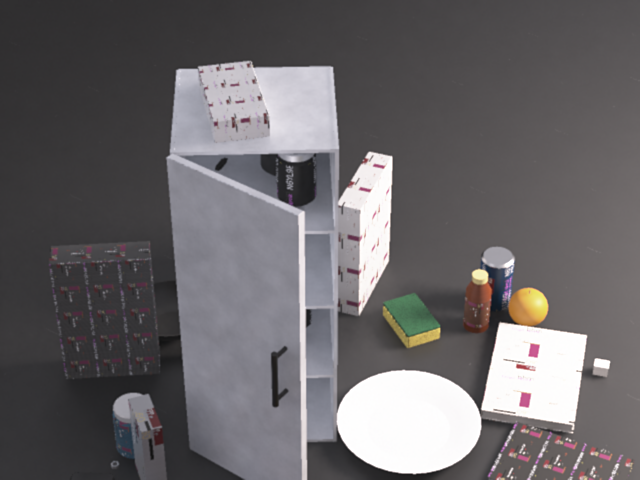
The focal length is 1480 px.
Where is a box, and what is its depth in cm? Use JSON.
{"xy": [363, 232], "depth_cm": 286.5}
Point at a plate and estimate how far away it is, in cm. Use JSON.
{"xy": [409, 422], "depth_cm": 273.6}
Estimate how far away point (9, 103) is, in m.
3.59
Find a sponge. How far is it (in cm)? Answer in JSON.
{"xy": [411, 320], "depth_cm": 291.4}
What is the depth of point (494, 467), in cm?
263.5
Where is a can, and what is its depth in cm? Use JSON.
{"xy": [498, 275], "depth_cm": 292.2}
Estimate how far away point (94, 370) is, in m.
2.83
